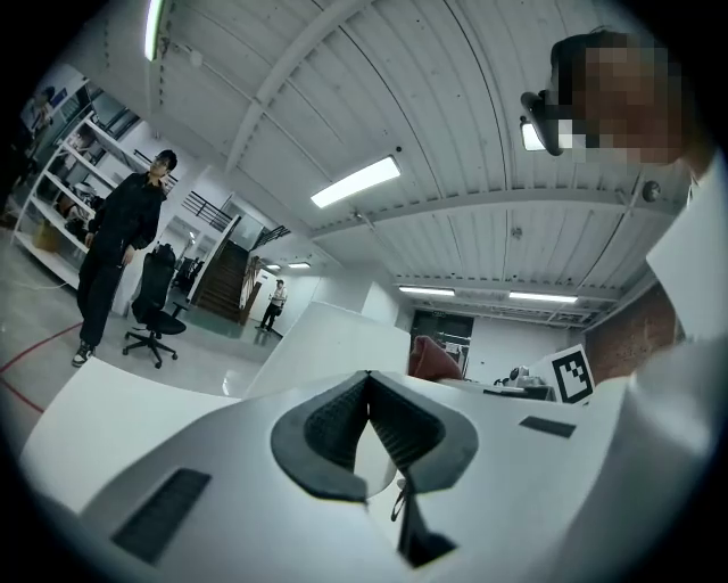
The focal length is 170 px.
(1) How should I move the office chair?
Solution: Hold it by the backrest and roll it slowly on its wheels, keeping clear of the people nearby.
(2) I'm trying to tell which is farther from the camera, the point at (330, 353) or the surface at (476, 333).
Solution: surface at (476, 333)
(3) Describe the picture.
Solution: A fisheye view past a gripper's dark jaws shows a large indoor workspace with a white ribbed ceiling, a few people, shelves, an office chair and a staircase.
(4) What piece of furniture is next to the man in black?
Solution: A black office chair.
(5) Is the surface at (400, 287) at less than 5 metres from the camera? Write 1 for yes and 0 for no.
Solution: 1
